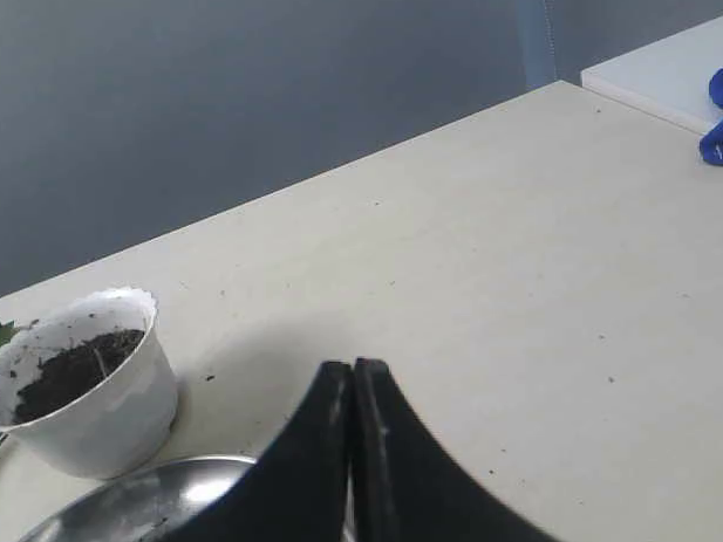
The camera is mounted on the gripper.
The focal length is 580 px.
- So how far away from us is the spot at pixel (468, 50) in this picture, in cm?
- I'd estimate 91.8 cm.
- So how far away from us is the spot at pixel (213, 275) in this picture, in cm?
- Roughly 52.8 cm from the viewpoint.
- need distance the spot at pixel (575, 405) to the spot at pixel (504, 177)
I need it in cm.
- Approximately 25.6 cm.
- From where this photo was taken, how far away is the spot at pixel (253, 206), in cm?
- Its depth is about 62.6 cm.
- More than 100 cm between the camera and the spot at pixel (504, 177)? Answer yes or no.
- No.
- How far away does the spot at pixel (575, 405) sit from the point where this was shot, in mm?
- Estimated at 311 mm.
